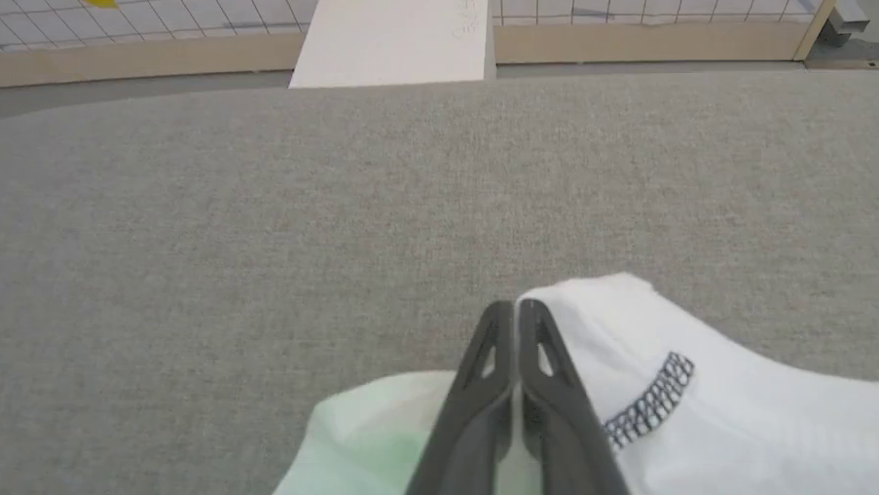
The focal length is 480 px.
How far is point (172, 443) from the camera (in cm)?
13.4
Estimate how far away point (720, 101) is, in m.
0.190
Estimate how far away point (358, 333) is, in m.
0.146
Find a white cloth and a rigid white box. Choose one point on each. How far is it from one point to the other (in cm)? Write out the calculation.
White cloth: pixel (804, 493), depth: about 11.7 cm
Rigid white box: pixel (393, 30), depth: about 57.7 cm
Difference across the image: about 41.4 cm
Depth difference = 57.7 - 11.7 = 46.0 cm
Total distance = sqrt(difference across the image^2 + depth difference^2) = sqrt(41.4^2 + 46.0^2) = 61.9 cm
